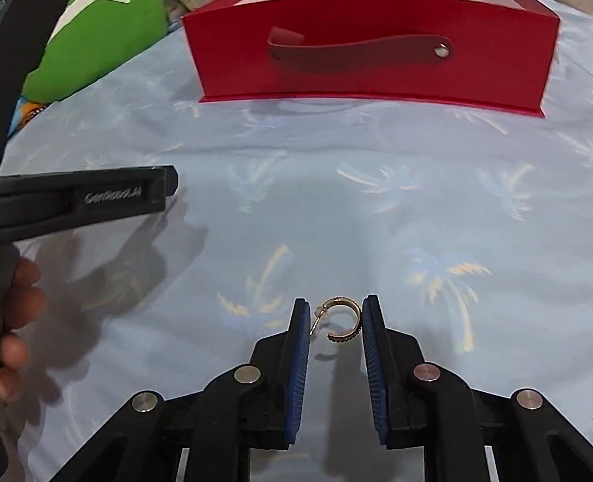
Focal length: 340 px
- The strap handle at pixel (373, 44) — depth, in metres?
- Roughly 0.211 m from the viewpoint.
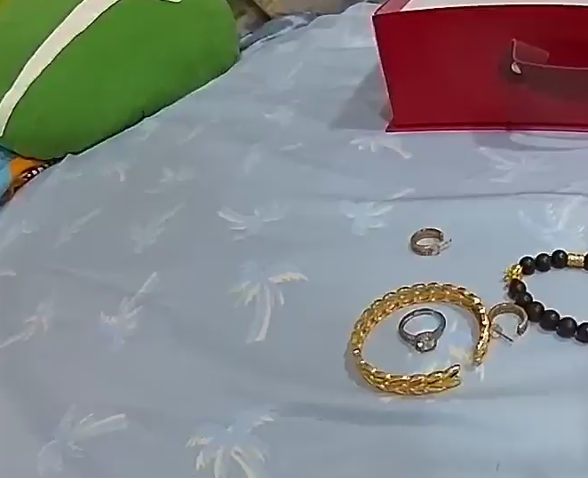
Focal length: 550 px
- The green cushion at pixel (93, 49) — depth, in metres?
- Roughly 0.597 m from the viewpoint.
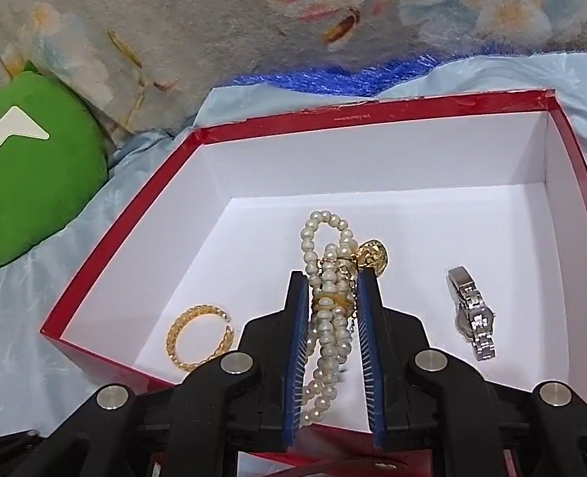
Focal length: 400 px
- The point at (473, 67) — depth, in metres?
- Roughly 0.334 m from the viewpoint.
